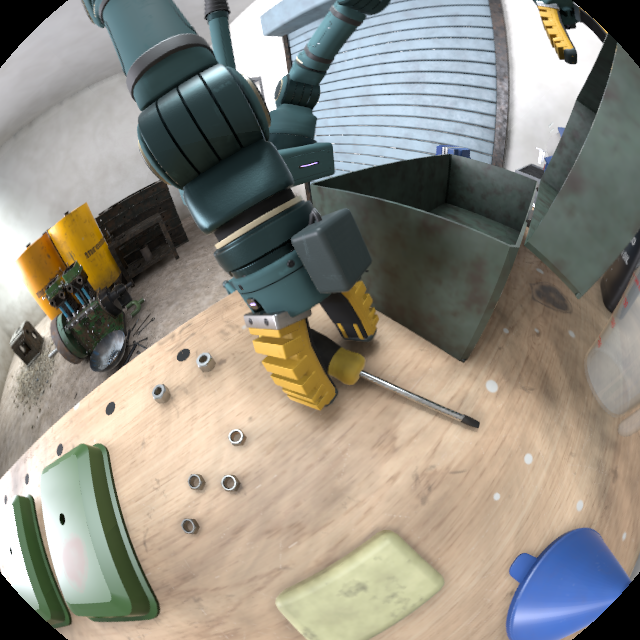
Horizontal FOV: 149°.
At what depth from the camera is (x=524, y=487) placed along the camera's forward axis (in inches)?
4.38

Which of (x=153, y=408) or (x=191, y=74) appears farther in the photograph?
(x=153, y=408)

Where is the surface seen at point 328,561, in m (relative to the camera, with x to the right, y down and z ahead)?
(0.006, 0.160, 0.107)

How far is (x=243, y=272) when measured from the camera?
0.13 meters

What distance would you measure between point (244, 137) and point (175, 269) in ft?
8.62

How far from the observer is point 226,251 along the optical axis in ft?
0.40

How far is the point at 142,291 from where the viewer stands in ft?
6.73

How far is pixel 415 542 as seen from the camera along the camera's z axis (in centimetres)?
10.8

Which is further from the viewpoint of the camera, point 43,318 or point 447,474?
point 43,318

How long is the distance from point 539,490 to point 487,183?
1.706 feet

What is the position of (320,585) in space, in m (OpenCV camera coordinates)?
(0.000, 0.149, 0.080)

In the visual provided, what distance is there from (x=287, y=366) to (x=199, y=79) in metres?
0.18

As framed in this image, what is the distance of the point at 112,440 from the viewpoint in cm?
17.2

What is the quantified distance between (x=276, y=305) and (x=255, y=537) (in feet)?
0.54

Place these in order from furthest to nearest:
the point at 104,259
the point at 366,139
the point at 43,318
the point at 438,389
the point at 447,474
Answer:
the point at 43,318, the point at 104,259, the point at 366,139, the point at 438,389, the point at 447,474

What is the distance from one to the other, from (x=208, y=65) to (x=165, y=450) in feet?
0.96

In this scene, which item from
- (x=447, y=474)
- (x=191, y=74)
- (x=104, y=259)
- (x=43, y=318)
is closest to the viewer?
(x=191, y=74)

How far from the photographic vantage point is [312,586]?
0.261 feet

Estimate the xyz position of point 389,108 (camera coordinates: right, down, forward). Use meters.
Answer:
(0.486, -1.478, 1.218)

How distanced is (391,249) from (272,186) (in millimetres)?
121

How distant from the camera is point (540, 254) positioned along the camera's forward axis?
101 mm

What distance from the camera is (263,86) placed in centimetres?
184.5
